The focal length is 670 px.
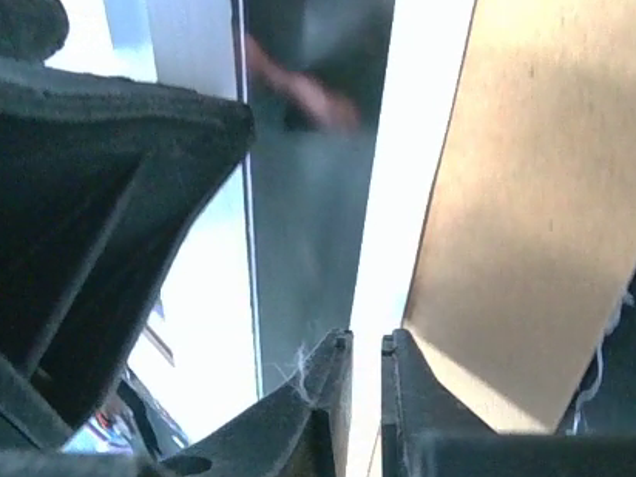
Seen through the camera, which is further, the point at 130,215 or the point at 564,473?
the point at 130,215

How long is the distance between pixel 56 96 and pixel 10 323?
0.125 feet

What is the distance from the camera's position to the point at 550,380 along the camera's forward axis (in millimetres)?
132

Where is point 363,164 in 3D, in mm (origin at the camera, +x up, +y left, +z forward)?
(16, -10, 144)

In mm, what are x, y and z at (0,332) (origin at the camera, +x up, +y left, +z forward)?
(-15, 50, 113)

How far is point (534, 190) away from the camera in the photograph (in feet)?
0.373

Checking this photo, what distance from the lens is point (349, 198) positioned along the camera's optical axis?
0.153 metres

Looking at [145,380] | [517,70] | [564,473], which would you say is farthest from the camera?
[145,380]

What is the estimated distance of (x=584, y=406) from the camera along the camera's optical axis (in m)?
0.129

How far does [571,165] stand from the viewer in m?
0.106

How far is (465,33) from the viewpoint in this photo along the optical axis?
0.110 meters

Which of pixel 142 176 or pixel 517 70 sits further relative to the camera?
pixel 142 176

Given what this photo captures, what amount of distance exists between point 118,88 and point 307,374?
58 millimetres

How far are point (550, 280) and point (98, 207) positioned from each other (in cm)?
8.3

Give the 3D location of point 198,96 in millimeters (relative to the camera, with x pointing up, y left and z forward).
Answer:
(28, 23, 139)

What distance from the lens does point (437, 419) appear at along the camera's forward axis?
0.089 metres

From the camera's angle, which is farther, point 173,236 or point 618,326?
point 173,236

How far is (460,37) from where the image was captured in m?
0.111

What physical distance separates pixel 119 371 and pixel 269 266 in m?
0.064

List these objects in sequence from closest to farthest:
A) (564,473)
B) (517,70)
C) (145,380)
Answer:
(564,473), (517,70), (145,380)

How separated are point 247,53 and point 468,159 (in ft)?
0.204

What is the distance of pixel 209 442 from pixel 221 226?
0.124 m

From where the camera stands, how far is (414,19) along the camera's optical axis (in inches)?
4.58
